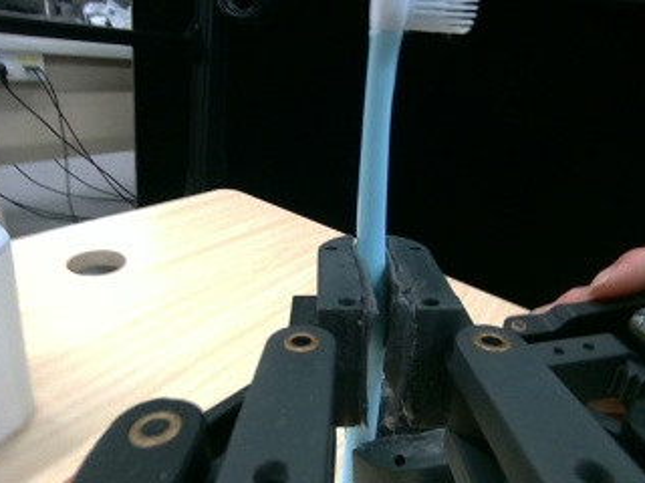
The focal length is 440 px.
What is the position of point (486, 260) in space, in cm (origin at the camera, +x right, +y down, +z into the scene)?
(39.9, 4.7, 104.9)

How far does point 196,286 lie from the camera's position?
39.4cm

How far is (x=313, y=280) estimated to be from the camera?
43.2cm

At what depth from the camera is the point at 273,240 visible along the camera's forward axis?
1.633 ft

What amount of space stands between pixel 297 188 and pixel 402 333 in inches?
49.52

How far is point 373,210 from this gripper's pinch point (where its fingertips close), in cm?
2.4

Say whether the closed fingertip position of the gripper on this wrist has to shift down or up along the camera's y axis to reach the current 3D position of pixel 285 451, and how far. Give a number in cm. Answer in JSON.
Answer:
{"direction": "down", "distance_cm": 1.6}

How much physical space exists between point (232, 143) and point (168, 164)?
0.220 meters

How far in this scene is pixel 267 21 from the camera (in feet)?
3.973

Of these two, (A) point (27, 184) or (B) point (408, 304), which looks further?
(A) point (27, 184)

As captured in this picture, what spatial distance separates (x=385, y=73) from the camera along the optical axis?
0.293 ft

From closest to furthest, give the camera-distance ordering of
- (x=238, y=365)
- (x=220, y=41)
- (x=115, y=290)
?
(x=238, y=365)
(x=115, y=290)
(x=220, y=41)

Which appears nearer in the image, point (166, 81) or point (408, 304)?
point (408, 304)

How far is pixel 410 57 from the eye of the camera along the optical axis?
40.25 inches

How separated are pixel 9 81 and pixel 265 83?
77.2 centimetres

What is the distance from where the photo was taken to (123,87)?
162.3cm

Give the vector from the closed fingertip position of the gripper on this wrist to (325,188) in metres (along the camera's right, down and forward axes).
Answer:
(-0.003, -0.161, 1.152)

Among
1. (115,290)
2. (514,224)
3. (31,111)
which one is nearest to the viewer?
(115,290)

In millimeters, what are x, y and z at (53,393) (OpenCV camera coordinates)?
(-163, 93, 269)

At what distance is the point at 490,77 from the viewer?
0.933 m

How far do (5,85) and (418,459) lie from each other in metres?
1.636

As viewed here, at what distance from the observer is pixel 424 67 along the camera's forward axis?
1.010 metres

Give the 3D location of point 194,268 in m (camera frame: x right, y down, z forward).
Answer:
(-0.122, 0.026, 0.421)

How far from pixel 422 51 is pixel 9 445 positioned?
102.4 cm

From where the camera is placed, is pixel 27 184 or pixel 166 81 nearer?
pixel 166 81

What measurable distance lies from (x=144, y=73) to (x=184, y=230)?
0.976m

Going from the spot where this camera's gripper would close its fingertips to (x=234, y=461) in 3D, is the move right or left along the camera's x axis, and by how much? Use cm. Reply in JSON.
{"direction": "left", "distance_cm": 2.2}
